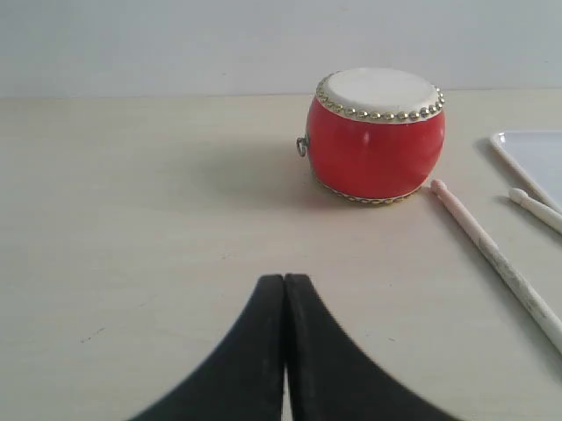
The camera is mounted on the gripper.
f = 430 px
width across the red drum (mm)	133
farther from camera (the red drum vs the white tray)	white tray
